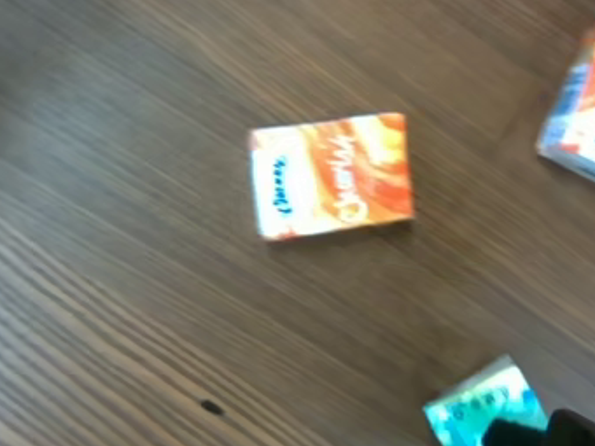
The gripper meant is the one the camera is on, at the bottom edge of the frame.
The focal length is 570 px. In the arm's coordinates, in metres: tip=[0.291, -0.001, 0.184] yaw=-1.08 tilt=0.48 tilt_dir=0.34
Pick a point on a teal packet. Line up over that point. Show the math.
Teal packet: pixel (492, 397)
Where the gripper would land: (225, 314)
Offset right in the image ≈ 0.131 m
Offset up in the image ≈ -0.038 m
Image right, in the arm's axes = (cos(yaw), sin(yaw)) = (cos(-1.08), sin(-1.08)) = (0.471, -0.882)
Image up, in the arm's axes = (-sin(yaw), cos(yaw)) = (0.882, 0.471)
Move = offset right × image right + offset up × image up = 0.131 × (0.471, -0.882) + (-0.038) × (0.882, 0.471) = (0.028, -0.133) m
New position = tip + move = (0.291, -0.001) + (0.028, -0.133) = (0.319, -0.134) m
Length of the move = √(0.028² + (-0.133)²) = 0.136 m
Already lined up (within 0.02 m)? 0.136 ≥ 0.02, so no
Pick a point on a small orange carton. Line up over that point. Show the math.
Small orange carton: pixel (329, 168)
Where the gripper would land: (225, 314)
Offset right in the image ≈ 0.047 m
Offset up in the image ≈ 0.070 m
Image right, in the arm's axes = (cos(yaw), sin(yaw)) = (cos(-1.08), sin(-1.08)) = (0.471, -0.882)
Image up, in the arm's axes = (-sin(yaw), cos(yaw)) = (0.882, 0.471)
Move = offset right × image right + offset up × image up = 0.047 × (0.471, -0.882) + 0.070 × (0.882, 0.471) = (0.084, -0.008) m
New position = tip + move = (0.291, -0.001) + (0.084, -0.008) = (0.375, -0.009) m
Length of the move = √(0.084² + (-0.008)²) = 0.084 m
Already lined up (within 0.02 m)? 0.084 ≥ 0.02, so no
